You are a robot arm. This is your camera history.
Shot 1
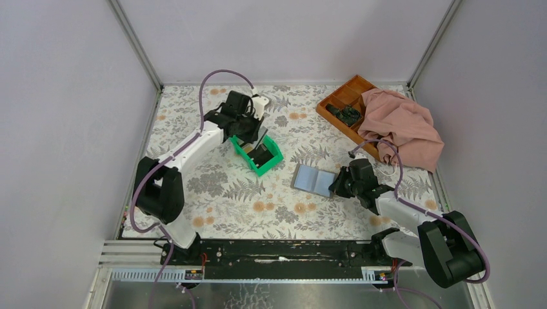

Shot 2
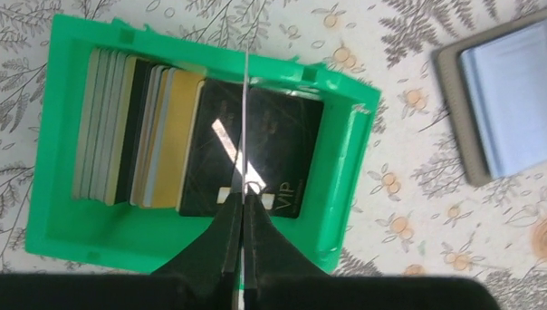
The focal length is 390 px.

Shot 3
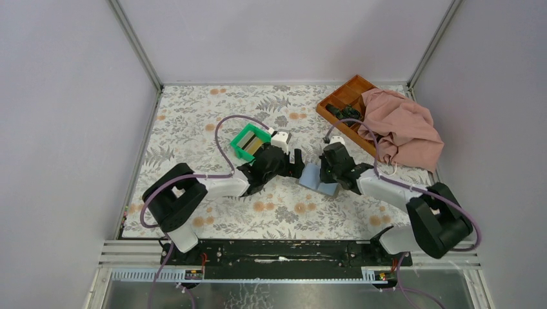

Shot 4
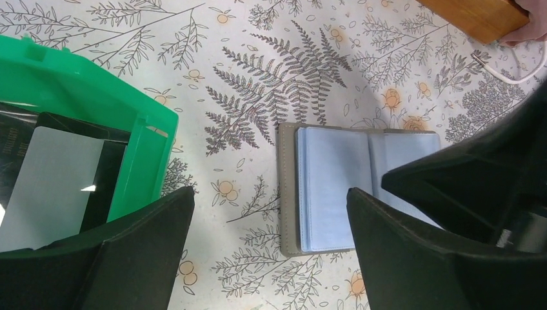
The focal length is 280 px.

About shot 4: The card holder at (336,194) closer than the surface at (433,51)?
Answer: yep
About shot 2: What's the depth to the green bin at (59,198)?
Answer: Around 0.19 m.
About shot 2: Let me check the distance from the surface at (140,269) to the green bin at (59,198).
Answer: About 0.06 m.
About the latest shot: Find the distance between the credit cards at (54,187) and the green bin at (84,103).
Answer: 0.06 m or so.
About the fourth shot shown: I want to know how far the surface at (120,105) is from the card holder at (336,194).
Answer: Around 0.16 m, point to point.
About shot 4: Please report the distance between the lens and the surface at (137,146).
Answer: 0.15 m or so.
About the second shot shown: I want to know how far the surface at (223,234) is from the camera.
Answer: Roughly 0.10 m.
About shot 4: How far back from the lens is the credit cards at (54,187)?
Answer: Depth: 0.16 m.
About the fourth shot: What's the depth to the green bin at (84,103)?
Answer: 0.15 m.
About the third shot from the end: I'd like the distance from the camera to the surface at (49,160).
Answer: It's 0.18 m away.
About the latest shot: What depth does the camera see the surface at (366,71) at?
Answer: It's roughly 0.27 m from the lens.
